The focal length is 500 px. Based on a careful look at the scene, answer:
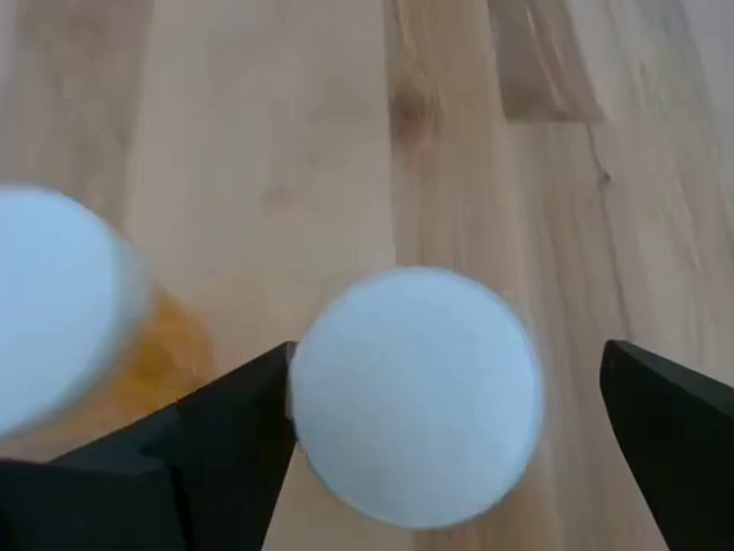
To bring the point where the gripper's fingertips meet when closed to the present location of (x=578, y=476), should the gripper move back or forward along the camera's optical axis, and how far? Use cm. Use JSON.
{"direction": "forward", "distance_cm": 3.7}

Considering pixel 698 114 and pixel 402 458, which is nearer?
pixel 402 458

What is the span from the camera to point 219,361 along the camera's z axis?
0.507 ft

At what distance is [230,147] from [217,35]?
0.163 feet

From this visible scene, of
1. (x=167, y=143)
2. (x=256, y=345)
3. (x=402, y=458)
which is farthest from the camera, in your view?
(x=167, y=143)

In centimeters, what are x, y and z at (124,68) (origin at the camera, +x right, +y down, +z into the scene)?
(-8.8, -7.5, 18.9)

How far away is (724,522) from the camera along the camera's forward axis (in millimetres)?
66

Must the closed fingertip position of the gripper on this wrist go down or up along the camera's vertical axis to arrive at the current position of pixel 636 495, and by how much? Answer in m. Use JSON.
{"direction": "down", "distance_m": 0.047}

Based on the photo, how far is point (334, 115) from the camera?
18.4cm

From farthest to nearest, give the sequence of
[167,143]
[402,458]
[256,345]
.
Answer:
[167,143]
[256,345]
[402,458]

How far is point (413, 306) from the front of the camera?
0.091 m

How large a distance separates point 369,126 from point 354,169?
19 mm

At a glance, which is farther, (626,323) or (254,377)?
(626,323)

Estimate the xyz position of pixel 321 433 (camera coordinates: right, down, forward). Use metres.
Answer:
(-0.007, 0.027, 0.084)

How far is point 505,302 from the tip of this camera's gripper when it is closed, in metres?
0.061

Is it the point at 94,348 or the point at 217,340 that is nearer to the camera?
the point at 94,348

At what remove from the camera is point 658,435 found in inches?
3.19

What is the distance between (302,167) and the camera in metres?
0.177

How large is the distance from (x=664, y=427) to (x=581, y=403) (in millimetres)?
76

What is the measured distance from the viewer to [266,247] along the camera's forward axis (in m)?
0.167

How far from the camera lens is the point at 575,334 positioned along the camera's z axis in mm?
158

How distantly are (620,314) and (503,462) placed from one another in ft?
0.335

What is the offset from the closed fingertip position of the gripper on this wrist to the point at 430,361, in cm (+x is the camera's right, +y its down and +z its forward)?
(-0.9, -0.4, -1.9)

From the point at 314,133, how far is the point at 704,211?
0.481 ft

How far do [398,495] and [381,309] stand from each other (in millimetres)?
32

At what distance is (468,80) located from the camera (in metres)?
0.190

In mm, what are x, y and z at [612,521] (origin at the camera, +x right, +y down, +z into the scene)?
(73, 73, 140)
